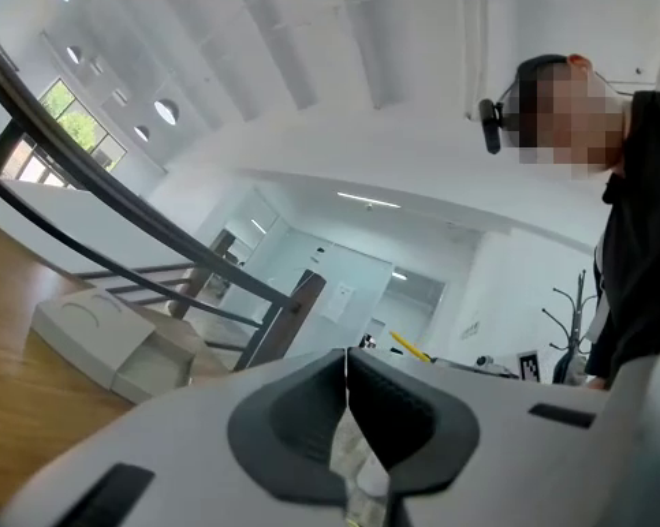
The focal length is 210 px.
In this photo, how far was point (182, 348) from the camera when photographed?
0.484 meters

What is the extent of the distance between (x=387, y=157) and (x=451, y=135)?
71.2 centimetres

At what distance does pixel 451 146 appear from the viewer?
1563 millimetres

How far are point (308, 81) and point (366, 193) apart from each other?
2.314 meters

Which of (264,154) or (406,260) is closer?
(264,154)

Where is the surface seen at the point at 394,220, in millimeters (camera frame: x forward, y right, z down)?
(3633, 1183, -797)

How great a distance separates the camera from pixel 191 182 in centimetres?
380.7

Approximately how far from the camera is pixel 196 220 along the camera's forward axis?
10.121 ft

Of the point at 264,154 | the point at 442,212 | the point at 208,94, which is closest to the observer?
the point at 442,212

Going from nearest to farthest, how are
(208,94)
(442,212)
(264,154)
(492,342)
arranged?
1. (492,342)
2. (442,212)
3. (264,154)
4. (208,94)

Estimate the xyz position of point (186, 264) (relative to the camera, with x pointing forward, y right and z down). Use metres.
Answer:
(2.094, -1.614, 0.022)

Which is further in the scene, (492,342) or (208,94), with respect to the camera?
(208,94)

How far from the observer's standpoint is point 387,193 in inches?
66.01

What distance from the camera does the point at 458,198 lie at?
1339 millimetres

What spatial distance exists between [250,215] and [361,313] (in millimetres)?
2816

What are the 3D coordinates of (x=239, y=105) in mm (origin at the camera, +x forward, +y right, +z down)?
(3297, -1846, -3087)

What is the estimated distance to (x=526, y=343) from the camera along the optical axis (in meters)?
0.860

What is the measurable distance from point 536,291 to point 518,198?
2.373 ft

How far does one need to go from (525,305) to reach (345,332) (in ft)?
8.781

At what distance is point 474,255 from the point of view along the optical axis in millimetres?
2766

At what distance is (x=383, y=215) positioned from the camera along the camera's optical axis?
12.326ft

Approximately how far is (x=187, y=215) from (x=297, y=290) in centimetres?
311.6

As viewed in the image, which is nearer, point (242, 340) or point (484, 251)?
point (484, 251)
